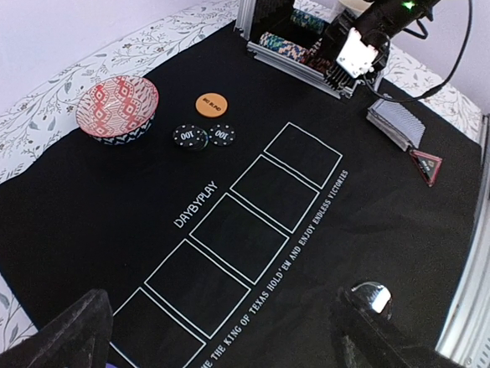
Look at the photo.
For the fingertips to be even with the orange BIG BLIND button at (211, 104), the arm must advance 14.4 in.
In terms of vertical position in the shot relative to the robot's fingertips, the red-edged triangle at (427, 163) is further up.
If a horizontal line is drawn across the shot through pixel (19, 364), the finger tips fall above it.
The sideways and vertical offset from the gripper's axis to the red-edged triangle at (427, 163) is 13.3 in right and 3.0 in down.
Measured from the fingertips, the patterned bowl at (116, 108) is 14.9 in away.
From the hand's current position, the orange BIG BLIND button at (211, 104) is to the left.
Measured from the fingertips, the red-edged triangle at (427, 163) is 17.6 in away.
